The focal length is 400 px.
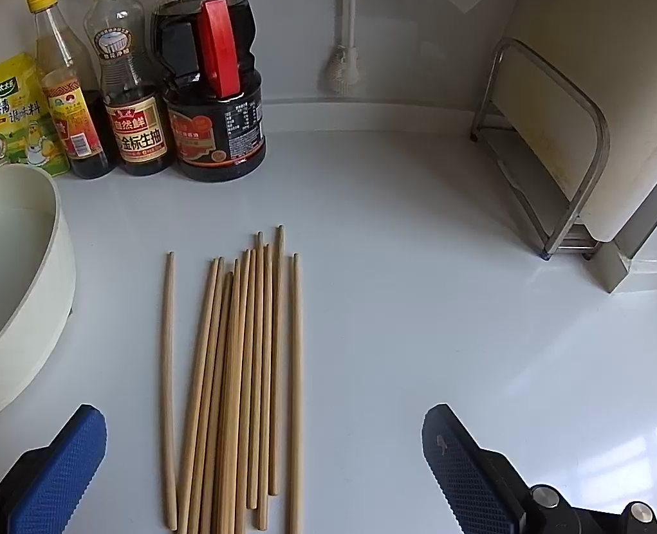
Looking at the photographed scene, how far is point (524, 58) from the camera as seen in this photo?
363 mm

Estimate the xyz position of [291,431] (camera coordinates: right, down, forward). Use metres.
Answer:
(-0.024, 0.113, 0.257)

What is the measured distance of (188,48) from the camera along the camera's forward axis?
12.01 inches

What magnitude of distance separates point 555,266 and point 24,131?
25.64 inches

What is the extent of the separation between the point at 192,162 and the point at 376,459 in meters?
0.335

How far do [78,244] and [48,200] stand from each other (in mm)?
58

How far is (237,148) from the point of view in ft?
1.274

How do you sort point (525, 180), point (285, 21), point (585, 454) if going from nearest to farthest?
point (585, 454) → point (285, 21) → point (525, 180)

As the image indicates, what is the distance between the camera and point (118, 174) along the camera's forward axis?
422 mm

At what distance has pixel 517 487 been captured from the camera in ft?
0.230

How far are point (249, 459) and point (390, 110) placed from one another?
0.430 m

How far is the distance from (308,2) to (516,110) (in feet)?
0.861

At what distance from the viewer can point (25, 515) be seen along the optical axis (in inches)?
1.93

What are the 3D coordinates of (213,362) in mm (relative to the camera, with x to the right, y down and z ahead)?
(-85, 71, 282)

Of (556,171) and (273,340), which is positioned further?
(556,171)

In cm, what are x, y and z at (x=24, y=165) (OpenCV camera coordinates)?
(-30.1, -11.5, 30.7)

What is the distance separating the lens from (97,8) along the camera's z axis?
269mm

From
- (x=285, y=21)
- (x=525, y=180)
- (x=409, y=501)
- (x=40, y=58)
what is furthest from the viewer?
(x=525, y=180)

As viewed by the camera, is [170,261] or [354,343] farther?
[170,261]

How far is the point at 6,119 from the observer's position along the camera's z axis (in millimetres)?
356

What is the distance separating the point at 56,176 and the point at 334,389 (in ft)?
1.445

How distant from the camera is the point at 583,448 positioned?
261mm

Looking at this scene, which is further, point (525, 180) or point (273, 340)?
point (525, 180)
